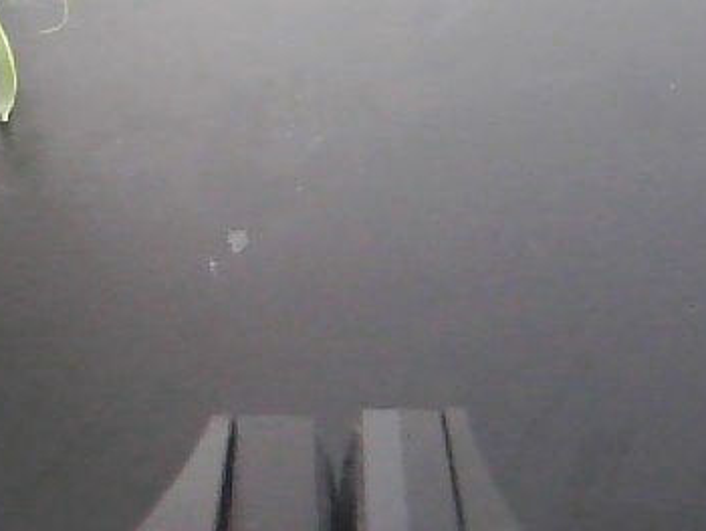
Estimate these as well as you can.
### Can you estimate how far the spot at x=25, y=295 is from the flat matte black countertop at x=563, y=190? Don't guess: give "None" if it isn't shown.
My estimate is 20.9 cm.

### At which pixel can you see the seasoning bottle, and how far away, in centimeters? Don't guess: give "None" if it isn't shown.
None

